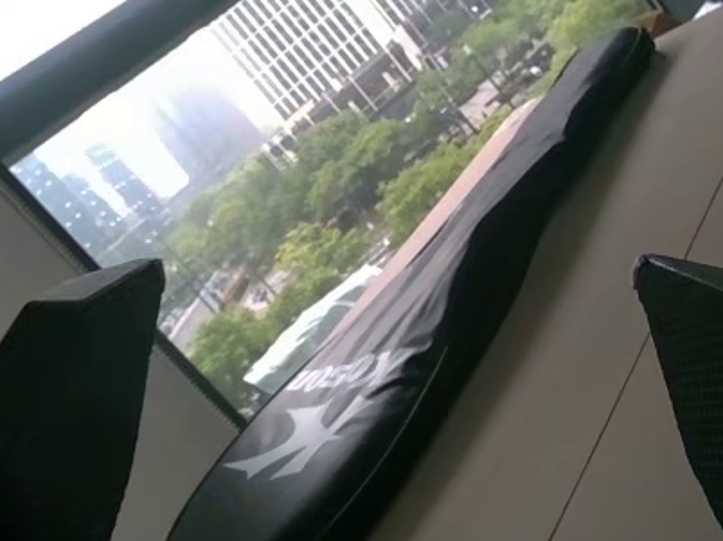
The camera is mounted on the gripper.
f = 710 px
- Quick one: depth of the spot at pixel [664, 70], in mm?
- 539mm.
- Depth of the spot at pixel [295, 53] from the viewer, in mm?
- It's about 1759mm away.
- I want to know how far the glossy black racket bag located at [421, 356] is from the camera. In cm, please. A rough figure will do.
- About 37cm.
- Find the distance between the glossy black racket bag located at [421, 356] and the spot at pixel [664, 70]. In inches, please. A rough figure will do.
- Straight line: 13in.
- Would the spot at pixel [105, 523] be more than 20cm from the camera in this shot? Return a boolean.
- false
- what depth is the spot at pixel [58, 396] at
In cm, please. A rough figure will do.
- Its depth is about 7cm.
